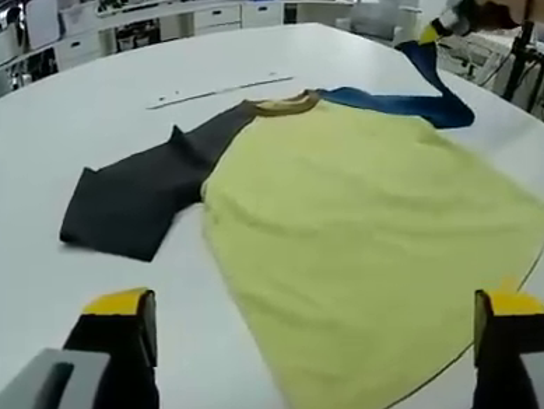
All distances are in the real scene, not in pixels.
(1) Quick check: how far is the spot at pixel (129, 35) from the spot at pixel (209, 39)? Answer in a sentence.
Solution: The spot at pixel (209, 39) lies at a distance from the spot at pixel (129, 35) of about 378.7 centimeters.
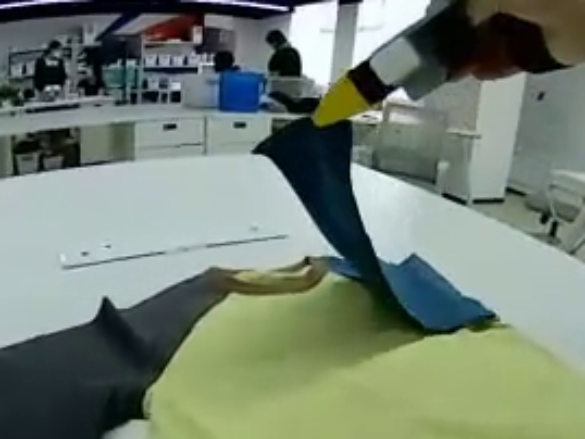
(2) Quick check: how far is the spot at pixel (212, 253) from the spot at pixel (183, 135)? Answer in a sentence.
Solution: The spot at pixel (183, 135) lies at a distance from the spot at pixel (212, 253) of about 200.9 centimeters.
